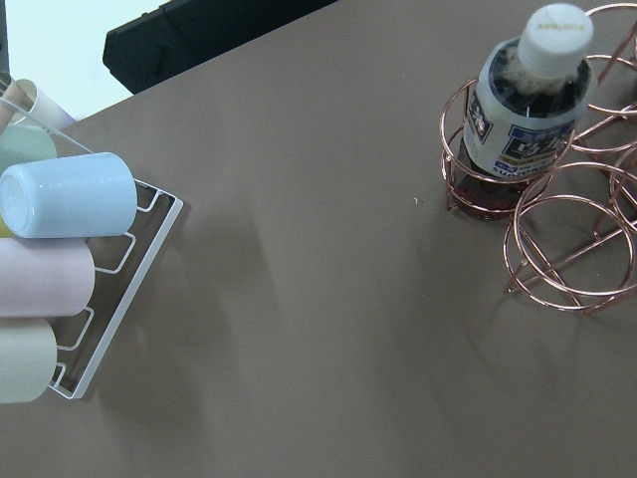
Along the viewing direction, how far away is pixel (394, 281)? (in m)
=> 0.418 m
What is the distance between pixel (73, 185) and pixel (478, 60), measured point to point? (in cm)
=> 38.9 cm
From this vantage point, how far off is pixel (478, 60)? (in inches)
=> 18.1 in
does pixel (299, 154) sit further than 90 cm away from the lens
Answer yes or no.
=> No
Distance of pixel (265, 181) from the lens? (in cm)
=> 48.1 cm
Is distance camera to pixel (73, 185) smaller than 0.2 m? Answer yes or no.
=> No
